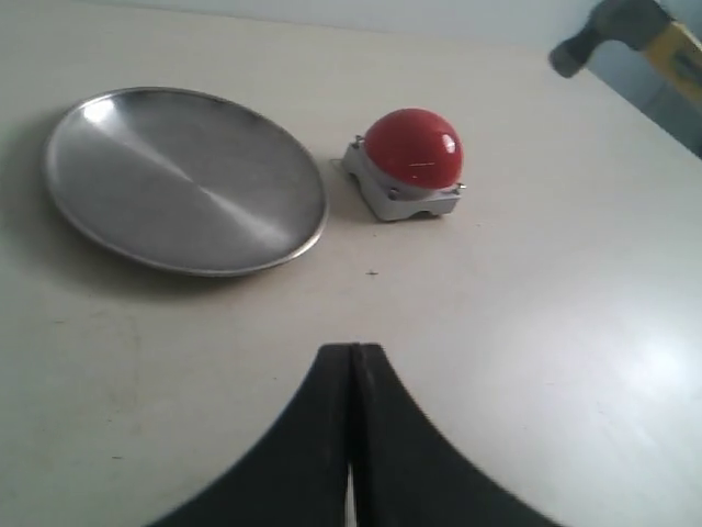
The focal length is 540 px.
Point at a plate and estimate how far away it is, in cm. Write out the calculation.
Location: (181, 181)
Endpoints: (45, 152), (326, 211)
Span in the image = sqrt((326 - 45)^2 + (211 - 152)^2) = 287 px
Physical span ≈ 18.0 cm
Depth = focal length * physical span / span in the image = 540 * 18.0 / 287 = 33.9 cm
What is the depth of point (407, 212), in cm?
42.8
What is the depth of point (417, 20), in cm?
75.5
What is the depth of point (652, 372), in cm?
41.0
